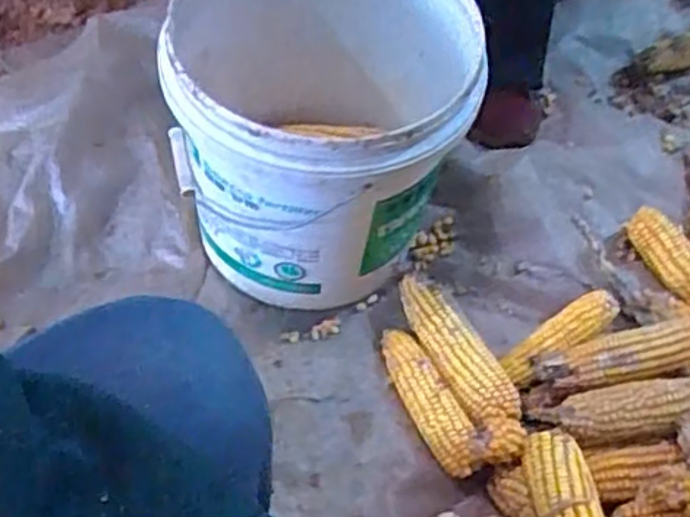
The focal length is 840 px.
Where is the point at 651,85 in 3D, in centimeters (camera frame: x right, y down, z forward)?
(34.3, -19.3, 98.9)

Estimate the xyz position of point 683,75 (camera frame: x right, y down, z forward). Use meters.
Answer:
(0.380, -0.205, 0.997)

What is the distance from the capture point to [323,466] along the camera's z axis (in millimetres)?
743

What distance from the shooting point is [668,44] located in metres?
1.006

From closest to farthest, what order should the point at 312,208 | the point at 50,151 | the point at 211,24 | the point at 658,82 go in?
the point at 312,208
the point at 211,24
the point at 50,151
the point at 658,82

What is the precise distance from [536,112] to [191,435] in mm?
723

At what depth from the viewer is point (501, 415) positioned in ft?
2.399

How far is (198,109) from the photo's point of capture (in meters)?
0.640

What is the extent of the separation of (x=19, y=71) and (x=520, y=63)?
56.0 centimetres

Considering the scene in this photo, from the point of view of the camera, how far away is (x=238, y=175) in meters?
0.677

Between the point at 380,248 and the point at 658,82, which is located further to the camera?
the point at 658,82

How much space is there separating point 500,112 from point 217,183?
0.360 m

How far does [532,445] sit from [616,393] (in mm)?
87

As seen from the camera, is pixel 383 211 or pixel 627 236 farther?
pixel 627 236

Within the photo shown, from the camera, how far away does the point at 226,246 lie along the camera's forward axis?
78.3 cm

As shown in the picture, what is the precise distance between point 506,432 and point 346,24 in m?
0.390

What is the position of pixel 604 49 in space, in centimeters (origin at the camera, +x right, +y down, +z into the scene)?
(29.6, -23.9, 100.7)

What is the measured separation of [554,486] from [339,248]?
26.6 cm

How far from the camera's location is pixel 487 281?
85.7cm

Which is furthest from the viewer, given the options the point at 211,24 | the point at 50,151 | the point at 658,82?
the point at 658,82

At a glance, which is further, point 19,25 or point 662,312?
point 19,25

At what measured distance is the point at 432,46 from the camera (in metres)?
0.776

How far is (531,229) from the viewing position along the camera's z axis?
0.872 metres
